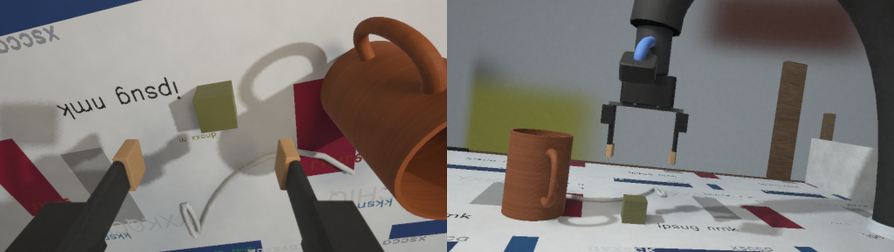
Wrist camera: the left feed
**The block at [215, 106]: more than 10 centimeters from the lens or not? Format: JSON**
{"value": true}

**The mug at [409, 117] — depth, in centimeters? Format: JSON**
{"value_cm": 11.4}

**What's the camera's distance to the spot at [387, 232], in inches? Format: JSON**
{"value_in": 12.8}

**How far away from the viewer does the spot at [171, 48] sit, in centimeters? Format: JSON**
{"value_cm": 19.6}

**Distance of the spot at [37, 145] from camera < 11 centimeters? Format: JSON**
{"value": false}

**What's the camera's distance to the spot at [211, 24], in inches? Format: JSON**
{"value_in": 7.3}

